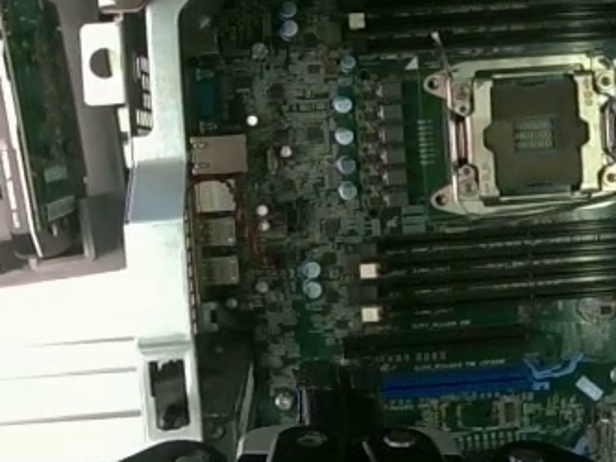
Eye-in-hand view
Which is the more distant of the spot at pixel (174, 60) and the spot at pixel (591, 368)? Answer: the spot at pixel (591, 368)
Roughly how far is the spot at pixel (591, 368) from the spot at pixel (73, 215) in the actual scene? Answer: 260 millimeters
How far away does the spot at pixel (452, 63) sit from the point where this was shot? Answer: 346 millimeters
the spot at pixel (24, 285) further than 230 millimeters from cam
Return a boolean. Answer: true
